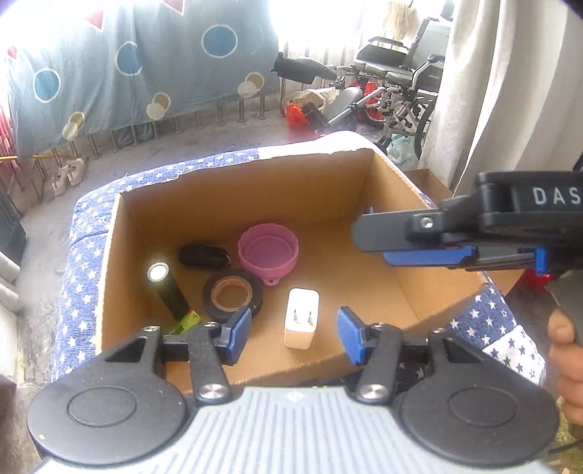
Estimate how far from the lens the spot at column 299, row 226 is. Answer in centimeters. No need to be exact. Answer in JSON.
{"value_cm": 38}
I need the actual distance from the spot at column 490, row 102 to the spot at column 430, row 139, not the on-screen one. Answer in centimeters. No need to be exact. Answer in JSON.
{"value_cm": 47}
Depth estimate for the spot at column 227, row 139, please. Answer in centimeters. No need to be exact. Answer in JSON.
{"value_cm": 155}
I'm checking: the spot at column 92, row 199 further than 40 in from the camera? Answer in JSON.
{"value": false}
